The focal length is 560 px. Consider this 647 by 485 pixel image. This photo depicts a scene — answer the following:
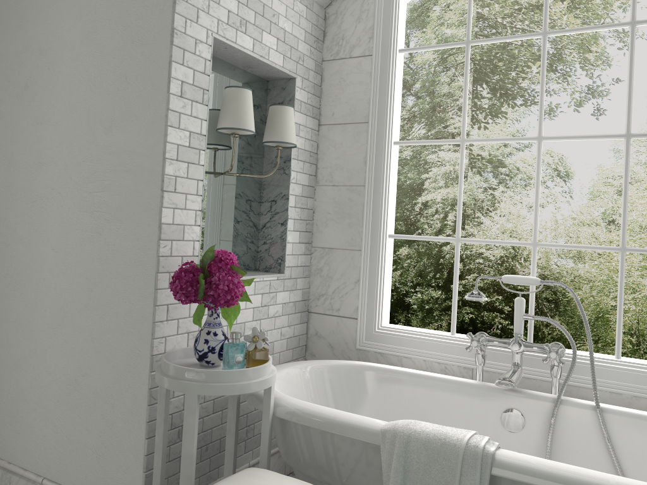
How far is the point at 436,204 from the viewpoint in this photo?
8.24 metres

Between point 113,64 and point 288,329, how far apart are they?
5.37 feet

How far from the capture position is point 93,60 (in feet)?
8.32

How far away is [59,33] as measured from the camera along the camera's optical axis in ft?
8.75

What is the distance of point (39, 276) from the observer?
2.65 m

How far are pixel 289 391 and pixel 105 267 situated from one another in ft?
3.25

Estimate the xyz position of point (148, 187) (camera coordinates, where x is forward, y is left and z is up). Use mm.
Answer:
(2323, 728, 129)

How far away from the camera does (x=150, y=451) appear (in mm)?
2271

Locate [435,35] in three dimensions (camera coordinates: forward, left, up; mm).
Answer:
(8375, -1668, 2743)

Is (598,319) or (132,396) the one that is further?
(598,319)

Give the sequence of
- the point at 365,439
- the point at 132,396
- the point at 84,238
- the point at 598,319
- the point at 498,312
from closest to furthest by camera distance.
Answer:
1. the point at 365,439
2. the point at 132,396
3. the point at 84,238
4. the point at 598,319
5. the point at 498,312

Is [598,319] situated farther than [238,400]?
Yes

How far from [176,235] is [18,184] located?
1.01 metres

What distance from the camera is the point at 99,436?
2395mm

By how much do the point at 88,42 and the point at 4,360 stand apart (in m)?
1.60

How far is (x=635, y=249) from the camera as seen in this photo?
2.52 meters

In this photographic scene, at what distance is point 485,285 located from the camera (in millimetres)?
7829

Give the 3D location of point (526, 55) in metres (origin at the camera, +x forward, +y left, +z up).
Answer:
(7.71, -2.80, 2.25)

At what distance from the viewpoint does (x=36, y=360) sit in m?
2.63

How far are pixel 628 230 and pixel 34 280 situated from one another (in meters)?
6.76

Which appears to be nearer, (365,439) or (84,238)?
(365,439)

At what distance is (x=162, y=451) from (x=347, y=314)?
133cm

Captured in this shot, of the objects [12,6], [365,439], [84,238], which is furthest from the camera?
[12,6]
